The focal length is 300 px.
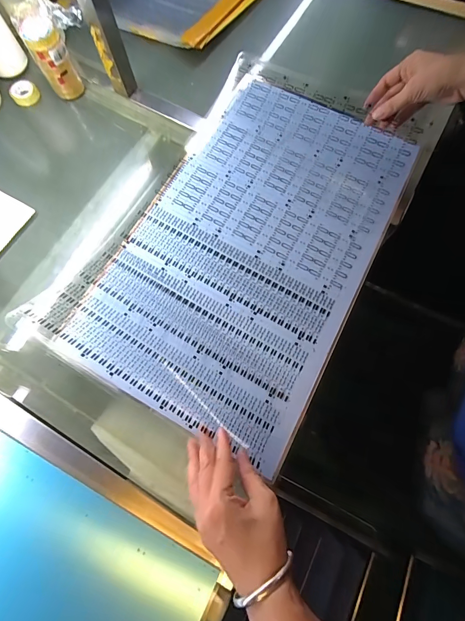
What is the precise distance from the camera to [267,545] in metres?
0.26

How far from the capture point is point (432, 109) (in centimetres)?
40.6

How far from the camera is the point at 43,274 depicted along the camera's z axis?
0.43 metres

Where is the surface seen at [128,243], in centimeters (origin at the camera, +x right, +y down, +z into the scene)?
(-15.1, -9.9, 43.4)

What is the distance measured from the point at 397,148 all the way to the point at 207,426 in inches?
18.46

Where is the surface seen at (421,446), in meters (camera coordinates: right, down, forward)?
(0.656, 0.465, 1.073)

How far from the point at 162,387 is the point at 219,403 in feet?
0.23

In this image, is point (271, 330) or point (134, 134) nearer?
point (271, 330)

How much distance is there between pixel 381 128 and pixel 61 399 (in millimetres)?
594

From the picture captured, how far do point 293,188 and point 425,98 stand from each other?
20.3 cm

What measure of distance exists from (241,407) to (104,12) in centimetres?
56.9

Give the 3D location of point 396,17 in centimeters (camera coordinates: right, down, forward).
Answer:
(35.1, -62.7, 60.0)

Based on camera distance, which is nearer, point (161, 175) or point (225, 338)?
point (225, 338)

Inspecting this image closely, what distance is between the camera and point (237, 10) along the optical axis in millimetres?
544

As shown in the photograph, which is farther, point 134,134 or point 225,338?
point 134,134

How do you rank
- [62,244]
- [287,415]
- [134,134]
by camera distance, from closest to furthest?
[287,415] < [62,244] < [134,134]

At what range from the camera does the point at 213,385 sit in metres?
0.38

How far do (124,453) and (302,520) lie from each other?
612 mm

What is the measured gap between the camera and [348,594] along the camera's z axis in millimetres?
705

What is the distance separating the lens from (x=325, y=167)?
0.46m

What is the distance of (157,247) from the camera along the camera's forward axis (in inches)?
17.07

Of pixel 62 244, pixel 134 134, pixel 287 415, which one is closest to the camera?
pixel 287 415

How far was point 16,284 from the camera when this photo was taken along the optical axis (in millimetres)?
425
